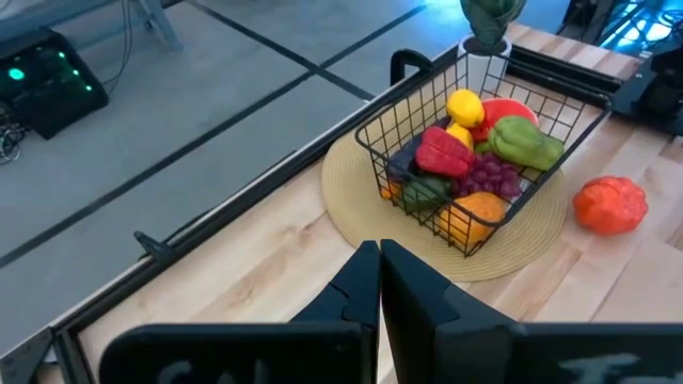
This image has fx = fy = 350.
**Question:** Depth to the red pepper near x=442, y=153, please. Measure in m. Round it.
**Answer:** 0.5 metres

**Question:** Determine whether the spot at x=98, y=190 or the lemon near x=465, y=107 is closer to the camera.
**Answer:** the lemon near x=465, y=107

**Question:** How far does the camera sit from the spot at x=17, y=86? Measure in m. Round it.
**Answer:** 2.0 metres

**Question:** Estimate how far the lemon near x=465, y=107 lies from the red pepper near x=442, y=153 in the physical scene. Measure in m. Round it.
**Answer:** 0.1 metres

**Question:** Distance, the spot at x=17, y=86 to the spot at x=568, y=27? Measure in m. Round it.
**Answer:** 3.4 metres

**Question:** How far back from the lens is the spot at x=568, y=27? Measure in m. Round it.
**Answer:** 2.2 metres

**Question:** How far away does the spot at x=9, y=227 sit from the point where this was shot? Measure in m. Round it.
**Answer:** 1.8 metres

